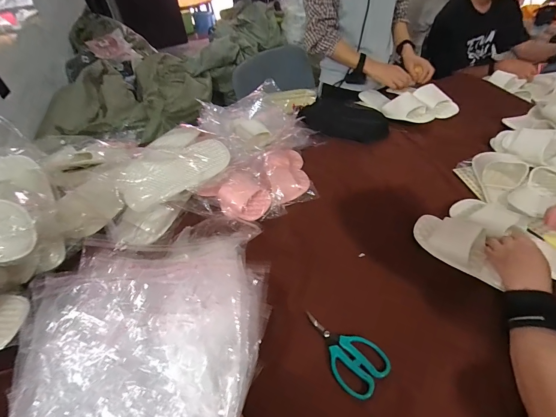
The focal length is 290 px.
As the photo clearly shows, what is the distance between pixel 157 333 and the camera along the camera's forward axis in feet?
1.350

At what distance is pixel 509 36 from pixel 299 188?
1570mm

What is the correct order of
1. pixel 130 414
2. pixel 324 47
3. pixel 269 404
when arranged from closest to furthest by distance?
1. pixel 130 414
2. pixel 269 404
3. pixel 324 47

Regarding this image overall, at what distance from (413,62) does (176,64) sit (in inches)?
66.75

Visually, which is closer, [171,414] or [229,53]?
[171,414]

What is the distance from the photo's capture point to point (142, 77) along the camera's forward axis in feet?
6.559

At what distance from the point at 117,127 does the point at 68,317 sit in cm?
132.4

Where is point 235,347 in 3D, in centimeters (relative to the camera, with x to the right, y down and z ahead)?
(-5.4, 17.8, 36.6)

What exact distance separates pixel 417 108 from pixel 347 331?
2.615ft

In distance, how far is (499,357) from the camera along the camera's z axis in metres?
0.443

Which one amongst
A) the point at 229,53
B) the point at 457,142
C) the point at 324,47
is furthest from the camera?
the point at 229,53

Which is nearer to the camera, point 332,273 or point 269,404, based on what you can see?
point 269,404

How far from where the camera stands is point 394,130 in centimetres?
92.4

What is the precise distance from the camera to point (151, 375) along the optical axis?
1.279 feet

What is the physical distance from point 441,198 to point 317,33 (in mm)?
674

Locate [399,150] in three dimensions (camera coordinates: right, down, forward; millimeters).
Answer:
(372, -178, 879)

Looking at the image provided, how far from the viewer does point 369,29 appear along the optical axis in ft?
3.229

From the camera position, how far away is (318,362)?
46.8 cm

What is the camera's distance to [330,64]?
3.485 ft

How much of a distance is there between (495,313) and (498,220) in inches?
7.80

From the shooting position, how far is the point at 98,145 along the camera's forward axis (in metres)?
0.726

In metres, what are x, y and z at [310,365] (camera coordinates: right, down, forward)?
(0.052, 0.255, 0.466)

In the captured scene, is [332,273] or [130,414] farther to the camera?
[332,273]
